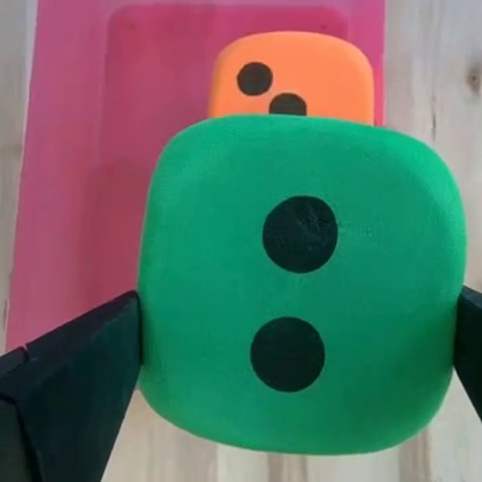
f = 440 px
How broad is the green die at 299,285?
0.071 metres
